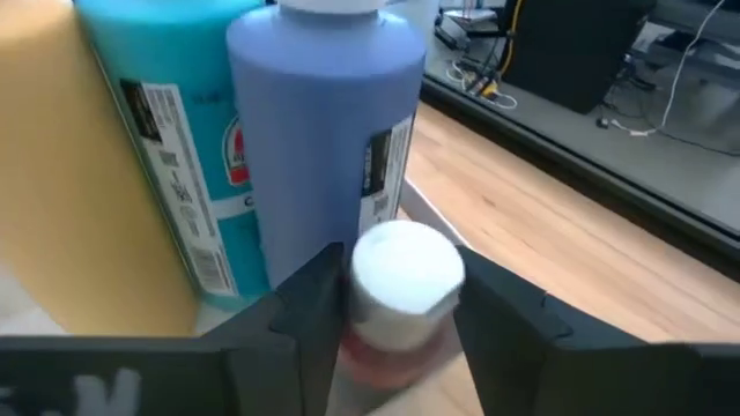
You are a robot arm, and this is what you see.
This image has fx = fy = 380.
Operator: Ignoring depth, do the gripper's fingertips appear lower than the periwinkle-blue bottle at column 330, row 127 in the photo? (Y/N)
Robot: Y
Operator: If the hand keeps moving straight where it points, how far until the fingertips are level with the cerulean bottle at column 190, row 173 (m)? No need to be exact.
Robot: 0.02
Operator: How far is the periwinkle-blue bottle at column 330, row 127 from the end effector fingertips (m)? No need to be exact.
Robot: 0.05
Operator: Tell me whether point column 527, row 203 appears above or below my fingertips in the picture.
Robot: above
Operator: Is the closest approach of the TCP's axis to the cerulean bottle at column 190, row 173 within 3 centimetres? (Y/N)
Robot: N
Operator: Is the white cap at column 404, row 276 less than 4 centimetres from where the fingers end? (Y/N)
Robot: Y
